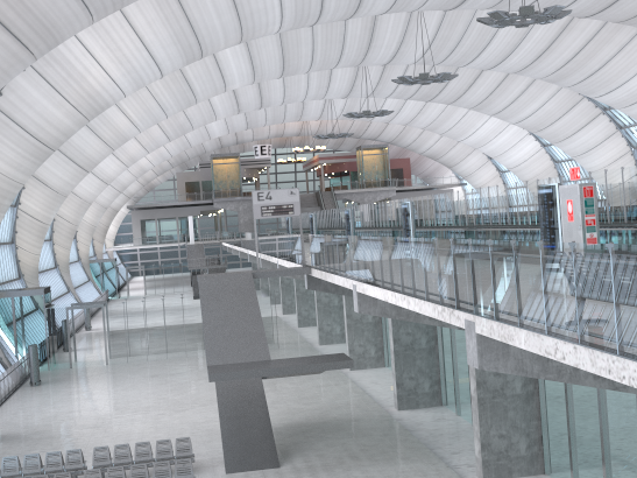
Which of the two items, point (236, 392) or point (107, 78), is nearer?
point (236, 392)

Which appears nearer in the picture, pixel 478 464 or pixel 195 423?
pixel 478 464

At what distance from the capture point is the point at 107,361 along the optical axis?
52637 millimetres

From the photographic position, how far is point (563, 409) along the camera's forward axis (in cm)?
2352

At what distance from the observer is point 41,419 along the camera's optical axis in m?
38.2

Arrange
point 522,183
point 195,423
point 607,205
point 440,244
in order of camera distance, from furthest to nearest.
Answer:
point 195,423 → point 522,183 → point 607,205 → point 440,244

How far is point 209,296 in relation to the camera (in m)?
31.0

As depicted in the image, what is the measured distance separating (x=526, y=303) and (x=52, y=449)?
2376 centimetres

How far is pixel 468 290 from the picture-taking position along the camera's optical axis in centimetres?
1458

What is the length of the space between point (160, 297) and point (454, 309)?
41393mm

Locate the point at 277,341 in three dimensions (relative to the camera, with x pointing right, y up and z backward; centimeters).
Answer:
(-208, -526, -5373)

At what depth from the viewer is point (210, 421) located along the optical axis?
115 ft

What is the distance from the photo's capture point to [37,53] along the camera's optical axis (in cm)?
3118

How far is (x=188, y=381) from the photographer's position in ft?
146

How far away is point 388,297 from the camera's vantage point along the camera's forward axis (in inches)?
811

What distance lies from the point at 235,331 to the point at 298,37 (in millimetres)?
37843

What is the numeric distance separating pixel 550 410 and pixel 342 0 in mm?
28818

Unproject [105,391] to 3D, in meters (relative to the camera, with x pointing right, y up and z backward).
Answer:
(-8.86, -6.33, -43.82)

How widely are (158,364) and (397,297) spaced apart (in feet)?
109

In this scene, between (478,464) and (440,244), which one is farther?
(478,464)

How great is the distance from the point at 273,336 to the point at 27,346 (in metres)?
12.2

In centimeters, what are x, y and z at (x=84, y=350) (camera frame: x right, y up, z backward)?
(-1338, -636, -6027)

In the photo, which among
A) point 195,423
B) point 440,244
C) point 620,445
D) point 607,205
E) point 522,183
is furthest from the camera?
point 195,423
